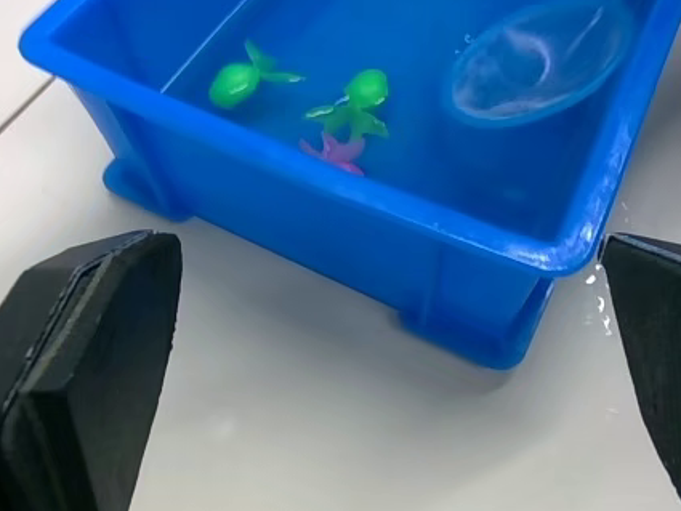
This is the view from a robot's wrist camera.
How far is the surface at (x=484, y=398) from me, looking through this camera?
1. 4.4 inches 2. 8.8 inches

2.

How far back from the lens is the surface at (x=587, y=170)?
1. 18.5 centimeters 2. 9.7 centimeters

1.

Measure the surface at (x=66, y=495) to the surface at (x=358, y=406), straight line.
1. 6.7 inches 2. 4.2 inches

1.

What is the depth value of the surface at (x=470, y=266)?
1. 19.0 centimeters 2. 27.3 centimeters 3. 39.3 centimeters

1.

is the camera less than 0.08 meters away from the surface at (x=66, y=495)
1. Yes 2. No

1.

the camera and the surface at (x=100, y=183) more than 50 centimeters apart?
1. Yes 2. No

2.

